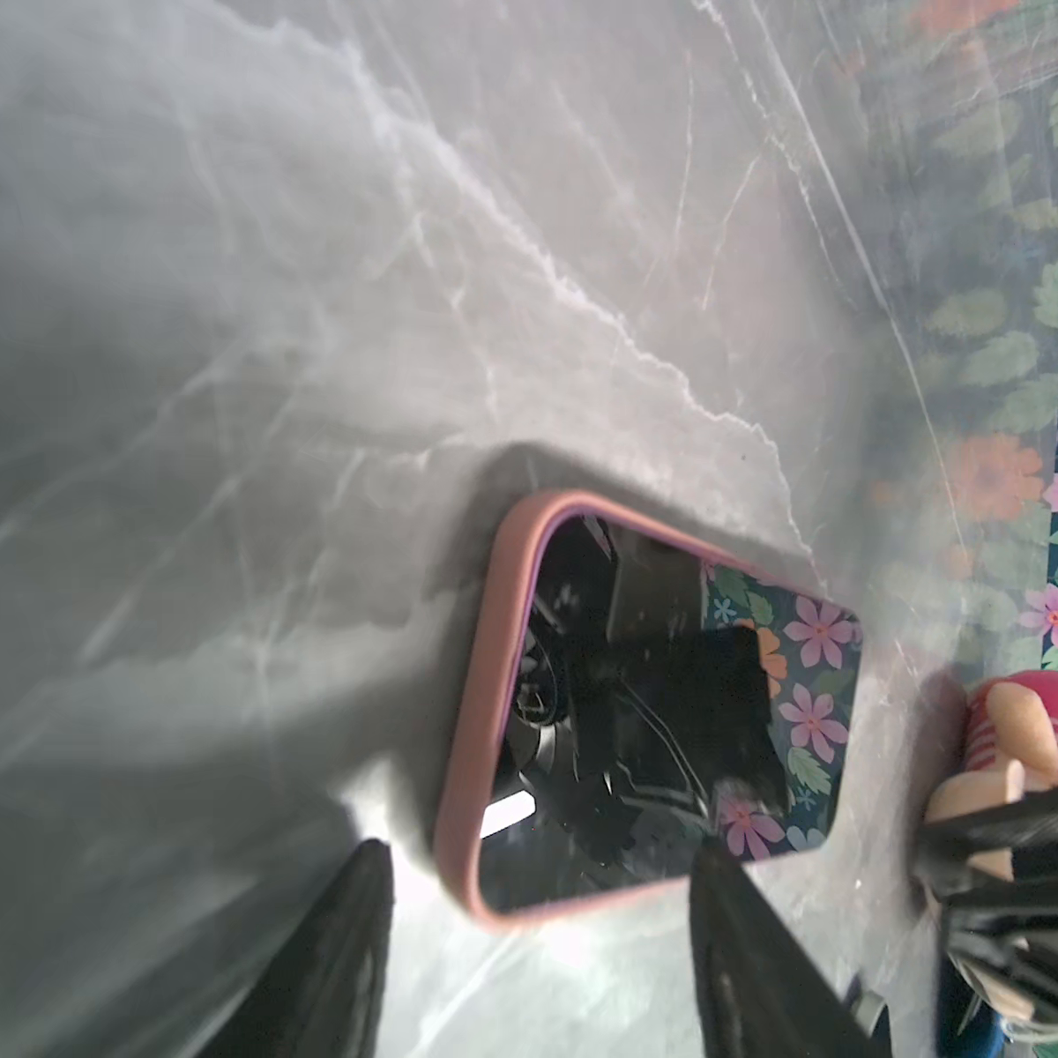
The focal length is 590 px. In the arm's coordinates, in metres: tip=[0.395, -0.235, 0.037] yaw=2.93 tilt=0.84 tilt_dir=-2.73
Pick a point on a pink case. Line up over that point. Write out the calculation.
Pink case: at (466, 733)
Going straight down, the gripper lands at: (486, 840)
Offset right in the picture ~ -0.001 m
Offset up in the picture ~ 0.017 m
Picture right, in the arm's axes = (cos(yaw), sin(yaw)) = (cos(2.93), sin(2.93)) = (-0.978, 0.210)
Picture up, in the arm's axes = (-sin(yaw), cos(yaw)) = (-0.210, -0.978)
Move = offset right * picture right + offset up * picture up = -0.001 * (-0.978, 0.210) + 0.017 * (-0.210, -0.978) = (-0.003, -0.017) m
Goal = tip + move = (0.395, -0.235) + (-0.003, -0.017) = (0.392, -0.252) m
Distance to move = sqrt((-0.003)**2 + (-0.017)**2) = 0.017 m
Lined up already (within 0.02 m)? 0.017 < 0.02, so yes
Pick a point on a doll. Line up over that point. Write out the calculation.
Doll: at (1035, 724)
Going straight down, the gripper lands at: (486, 840)
Offset right in the picture ~ 0.341 m
Offset up in the picture ~ -0.048 m (measured in the arm's xy plane; from this camera angle, the point appears above the landing spot)
Picture right, in the arm's axes = (cos(yaw), sin(yaw)) = (cos(2.93), sin(2.93)) = (-0.978, 0.210)
Picture up, in the arm's axes = (-sin(yaw), cos(yaw)) = (-0.210, -0.978)
Move = offset right * picture right + offset up * picture up = 0.341 * (-0.978, 0.210) + (-0.048) * (-0.210, -0.978) = (-0.323, 0.119) m
Goal = tip + move = (0.395, -0.235) + (-0.323, 0.119) = (0.072, -0.116) m
Distance to move = sqrt((-0.323)**2 + 0.119**2) = 0.344 m
Lined up already (within 0.02 m)? 0.344 >= 0.02, so no
